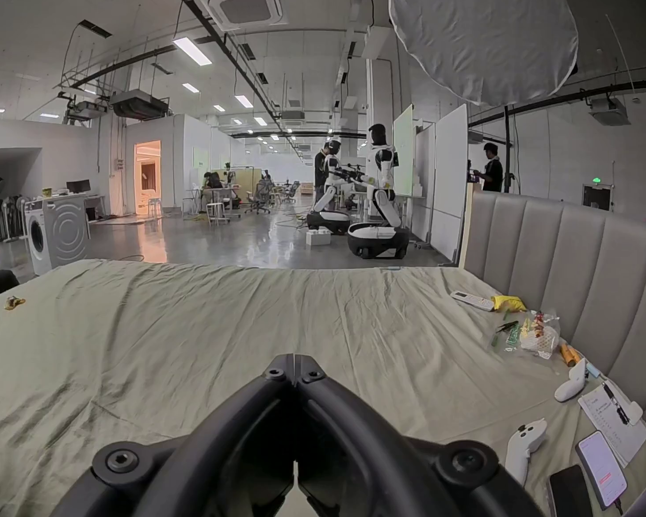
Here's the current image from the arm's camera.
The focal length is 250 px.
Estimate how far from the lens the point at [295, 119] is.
Estimated at 695 cm.
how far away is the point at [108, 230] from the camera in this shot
I'd estimate 427 cm.
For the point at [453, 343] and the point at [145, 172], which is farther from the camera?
That's the point at [145, 172].
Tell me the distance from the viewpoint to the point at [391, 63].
493 cm or so.
